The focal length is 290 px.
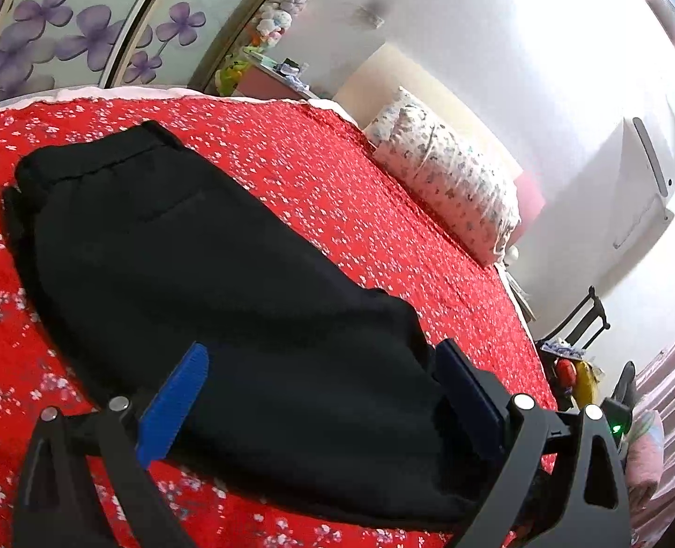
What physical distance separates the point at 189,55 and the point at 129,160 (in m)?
1.822

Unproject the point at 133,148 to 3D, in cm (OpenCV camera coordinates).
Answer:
(-16.4, -10.1, 17.3)

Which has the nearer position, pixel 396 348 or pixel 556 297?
pixel 396 348

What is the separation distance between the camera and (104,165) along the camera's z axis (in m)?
0.144

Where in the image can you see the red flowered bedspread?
(369, 202)

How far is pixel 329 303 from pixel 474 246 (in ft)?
3.476

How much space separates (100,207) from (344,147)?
0.883m

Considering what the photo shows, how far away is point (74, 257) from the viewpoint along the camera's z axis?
104 millimetres

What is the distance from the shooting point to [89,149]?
5.46 inches

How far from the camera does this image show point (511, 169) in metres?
1.535

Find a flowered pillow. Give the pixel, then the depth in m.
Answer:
(444, 192), 1.028 m

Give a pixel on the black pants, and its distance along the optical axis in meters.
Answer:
(211, 286), 0.164 meters

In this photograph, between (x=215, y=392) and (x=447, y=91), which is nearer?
(x=215, y=392)

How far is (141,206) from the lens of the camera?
15.5 cm

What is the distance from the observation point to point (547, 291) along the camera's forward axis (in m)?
1.887

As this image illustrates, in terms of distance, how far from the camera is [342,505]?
130mm

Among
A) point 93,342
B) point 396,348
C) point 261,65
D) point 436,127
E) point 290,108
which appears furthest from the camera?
point 261,65

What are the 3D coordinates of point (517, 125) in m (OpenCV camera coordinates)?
(1.211, -0.967, 1.447)

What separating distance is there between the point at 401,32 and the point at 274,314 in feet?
6.441

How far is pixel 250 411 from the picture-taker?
0.137m
